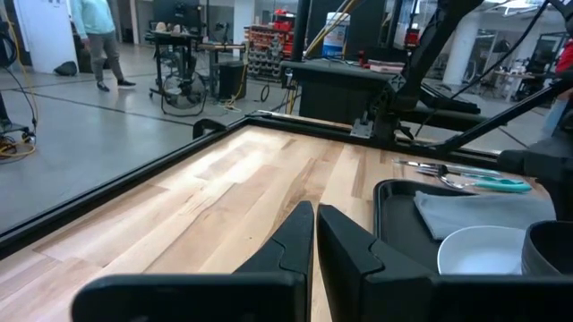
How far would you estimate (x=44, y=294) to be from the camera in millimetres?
248

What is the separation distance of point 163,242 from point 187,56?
3.857m

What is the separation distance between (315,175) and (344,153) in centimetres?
14.4

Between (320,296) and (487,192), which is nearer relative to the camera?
(320,296)

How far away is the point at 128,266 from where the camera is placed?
0.295 meters

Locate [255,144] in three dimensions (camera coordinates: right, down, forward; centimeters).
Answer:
(-7.5, -4.4, 65.0)

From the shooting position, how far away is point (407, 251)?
37.5 centimetres

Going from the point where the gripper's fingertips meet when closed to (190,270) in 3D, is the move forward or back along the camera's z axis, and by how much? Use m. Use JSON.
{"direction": "forward", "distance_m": 0.192}

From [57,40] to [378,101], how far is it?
5424 mm

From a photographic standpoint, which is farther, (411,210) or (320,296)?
(411,210)

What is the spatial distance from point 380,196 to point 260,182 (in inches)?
7.82

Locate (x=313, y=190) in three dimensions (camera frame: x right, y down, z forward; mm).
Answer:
(42, 44, 492)

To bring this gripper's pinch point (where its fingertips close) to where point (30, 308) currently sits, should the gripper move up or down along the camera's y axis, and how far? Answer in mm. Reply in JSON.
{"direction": "down", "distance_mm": 100}

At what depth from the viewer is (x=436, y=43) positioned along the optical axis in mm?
577

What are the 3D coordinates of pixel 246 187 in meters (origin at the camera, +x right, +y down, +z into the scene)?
(-0.070, 0.039, 0.478)

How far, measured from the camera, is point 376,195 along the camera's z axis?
468 mm

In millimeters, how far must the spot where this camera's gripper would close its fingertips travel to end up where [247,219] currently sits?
296

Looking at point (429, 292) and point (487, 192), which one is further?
point (487, 192)

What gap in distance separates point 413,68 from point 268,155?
1.193 ft

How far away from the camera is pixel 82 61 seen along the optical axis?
4.645 metres

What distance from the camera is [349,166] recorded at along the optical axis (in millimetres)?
594

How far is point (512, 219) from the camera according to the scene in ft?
1.476

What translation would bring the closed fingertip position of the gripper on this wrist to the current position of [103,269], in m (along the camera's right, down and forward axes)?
(-0.194, 0.086, 0.175)

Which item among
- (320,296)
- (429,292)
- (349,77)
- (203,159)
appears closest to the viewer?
(429,292)

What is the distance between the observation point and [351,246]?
0.071 metres

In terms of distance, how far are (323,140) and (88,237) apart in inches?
20.78

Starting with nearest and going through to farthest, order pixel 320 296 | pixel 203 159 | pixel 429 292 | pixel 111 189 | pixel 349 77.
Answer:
pixel 429 292 → pixel 320 296 → pixel 111 189 → pixel 203 159 → pixel 349 77
